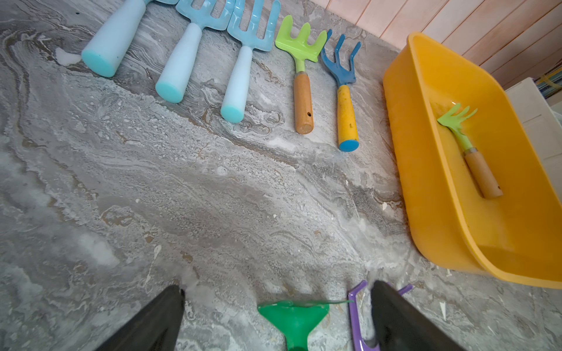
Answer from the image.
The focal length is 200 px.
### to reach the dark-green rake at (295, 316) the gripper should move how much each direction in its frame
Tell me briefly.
0.016 m right, 0.090 m down and 0.040 m forward in the hand's frame.

